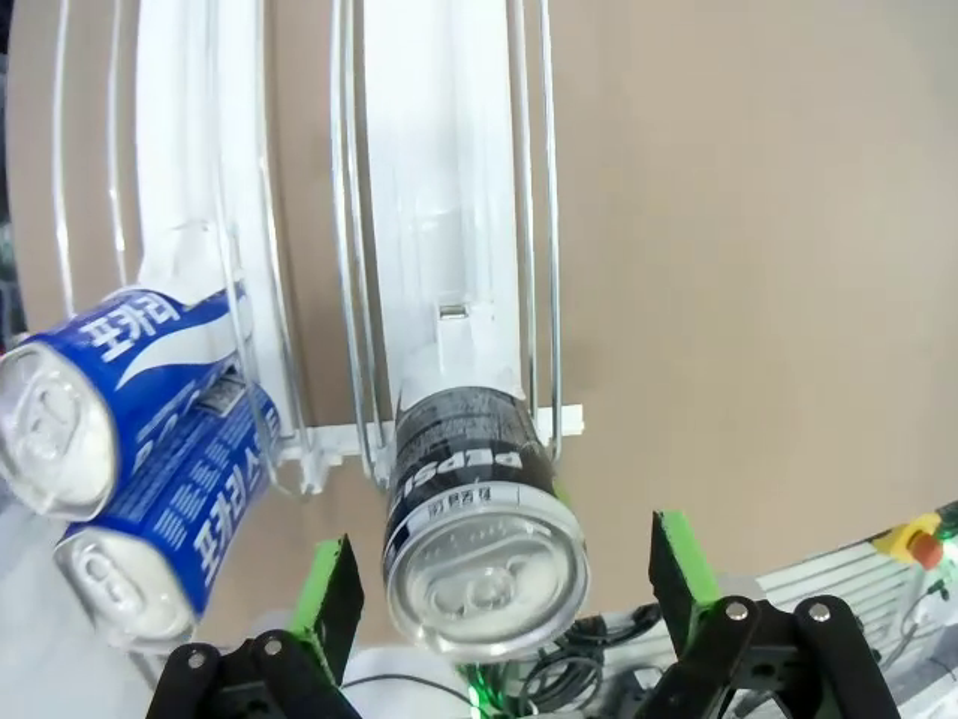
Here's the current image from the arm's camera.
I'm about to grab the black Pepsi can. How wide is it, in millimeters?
50 millimetres
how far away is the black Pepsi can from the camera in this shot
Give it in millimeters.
140 millimetres
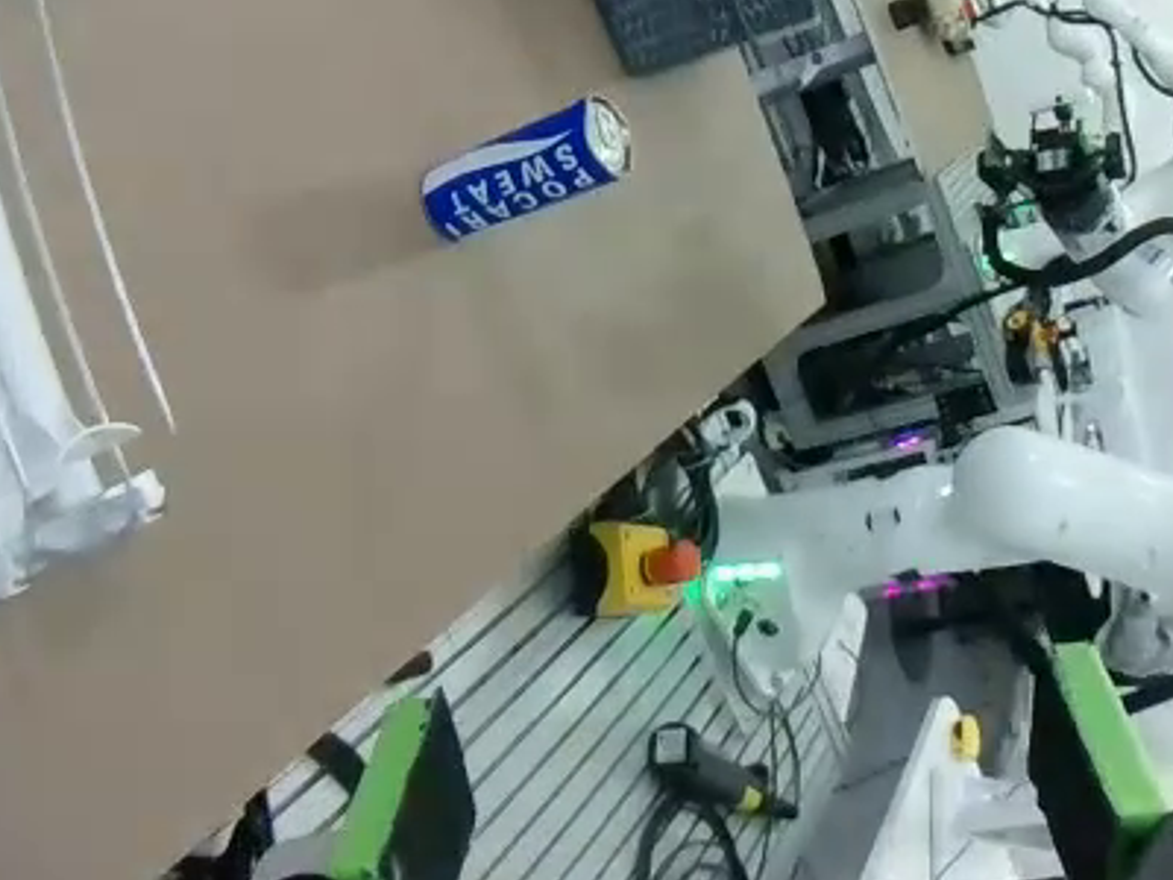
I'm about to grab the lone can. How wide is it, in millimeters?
48 millimetres
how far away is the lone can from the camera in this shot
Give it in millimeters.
615 millimetres
